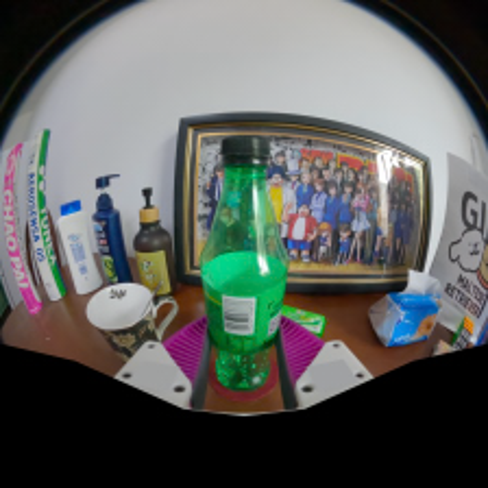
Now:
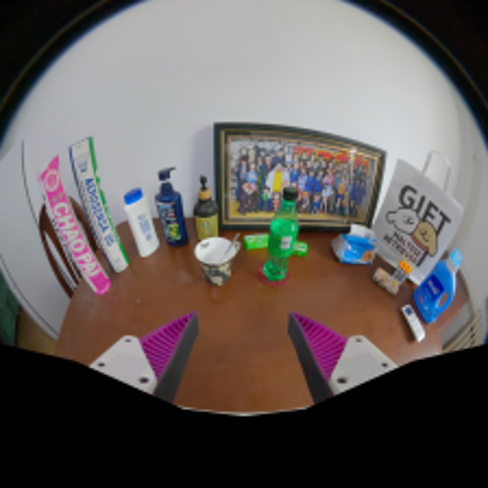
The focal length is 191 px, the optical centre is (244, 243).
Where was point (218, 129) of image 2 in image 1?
[185, 126]
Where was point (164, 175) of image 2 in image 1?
[102, 181]
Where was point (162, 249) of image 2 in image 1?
hidden
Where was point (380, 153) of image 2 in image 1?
[422, 160]
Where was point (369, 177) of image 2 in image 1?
[416, 199]
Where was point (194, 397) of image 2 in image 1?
out of view
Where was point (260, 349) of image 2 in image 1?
out of view
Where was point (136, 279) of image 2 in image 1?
[58, 315]
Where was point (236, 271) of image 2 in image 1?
hidden
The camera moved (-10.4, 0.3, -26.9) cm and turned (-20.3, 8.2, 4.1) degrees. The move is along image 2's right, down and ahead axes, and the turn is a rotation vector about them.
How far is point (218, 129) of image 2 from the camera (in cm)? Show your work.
Same point in image 1: (185, 126)
Lens distortion: too large to triangulate
Depth by eye ~ 46.6 cm
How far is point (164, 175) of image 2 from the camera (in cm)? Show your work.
Same point in image 1: (102, 181)
Lens distortion: too large to triangulate
Depth by eye ~ 44.0 cm
